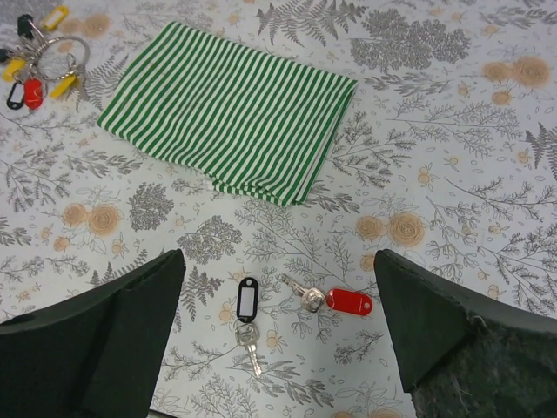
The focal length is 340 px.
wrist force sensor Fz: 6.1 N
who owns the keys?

The photo doesn't show who they belong to, so I can't tell.

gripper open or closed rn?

It's open.

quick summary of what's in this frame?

A green and white striped cloth lies on a floral table covering, with two loose tagged keys, a ring holding colourful tags at the top left, and two dark gripper fingers at the bottom.

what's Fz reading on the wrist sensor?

Fz is reading 6.1 N.

